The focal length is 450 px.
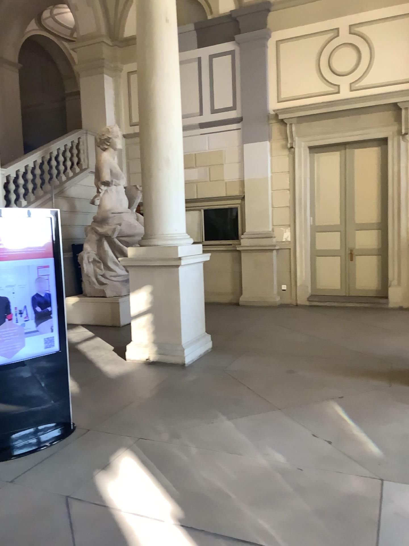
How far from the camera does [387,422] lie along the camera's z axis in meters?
3.62

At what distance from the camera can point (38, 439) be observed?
3.35 meters

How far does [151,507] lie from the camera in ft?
8.55

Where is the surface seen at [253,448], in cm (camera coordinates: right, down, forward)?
(36, 130, 326)

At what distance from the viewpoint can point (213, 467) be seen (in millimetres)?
3021

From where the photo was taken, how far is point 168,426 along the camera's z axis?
3.68 m

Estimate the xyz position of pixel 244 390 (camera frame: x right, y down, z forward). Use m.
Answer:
(0.41, 1.22, 4.49)

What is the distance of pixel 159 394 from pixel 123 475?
1496 millimetres

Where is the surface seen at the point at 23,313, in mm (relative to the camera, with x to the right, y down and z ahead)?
(-1409, 363, 3535)

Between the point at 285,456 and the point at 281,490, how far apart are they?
414 millimetres

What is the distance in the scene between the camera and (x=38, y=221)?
3.54m

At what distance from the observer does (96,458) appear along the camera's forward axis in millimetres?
3186

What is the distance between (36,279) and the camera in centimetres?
358

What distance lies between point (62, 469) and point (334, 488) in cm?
178

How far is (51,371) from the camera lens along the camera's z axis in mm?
3588
